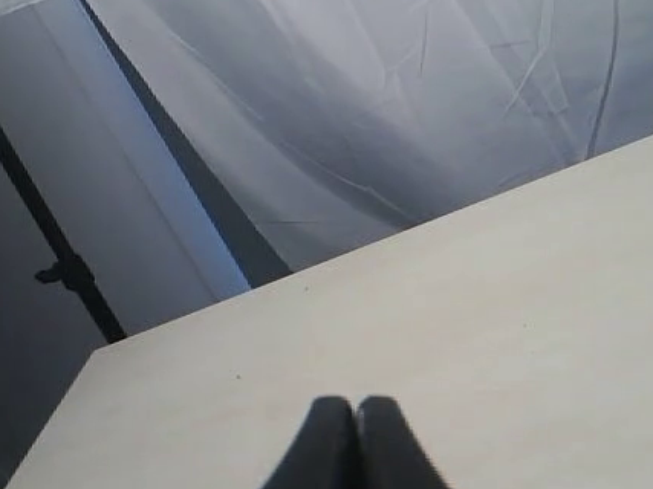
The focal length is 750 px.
- Does the spot at <331, 330> fall at a range of less than 100cm from the camera?
- yep
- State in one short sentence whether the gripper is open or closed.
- The gripper is closed, or very nearly so.
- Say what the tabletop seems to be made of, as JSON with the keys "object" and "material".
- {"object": "tabletop", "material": "wood"}
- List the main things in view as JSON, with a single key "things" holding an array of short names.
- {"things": ["table", "translucent sheeting", "black pole", "gripper fingers"]}
- Depth estimate for the dark pole at <16, 178>, please. Round it.
- approx. 77cm
